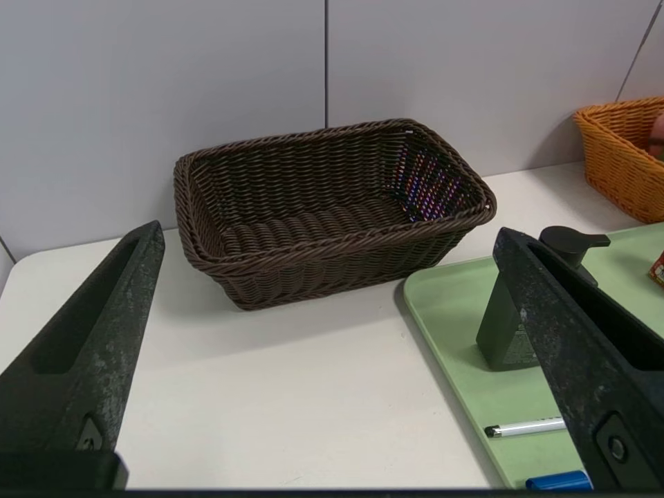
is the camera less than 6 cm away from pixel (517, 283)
No

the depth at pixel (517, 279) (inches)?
Roughly 4.5 in from the viewpoint.

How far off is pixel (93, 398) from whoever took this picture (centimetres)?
7.4 cm, roughly.

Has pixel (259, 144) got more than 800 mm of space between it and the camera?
No

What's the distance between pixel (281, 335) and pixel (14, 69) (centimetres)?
That's roughly 35.6 cm.

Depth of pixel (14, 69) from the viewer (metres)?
0.391 m, roughly.

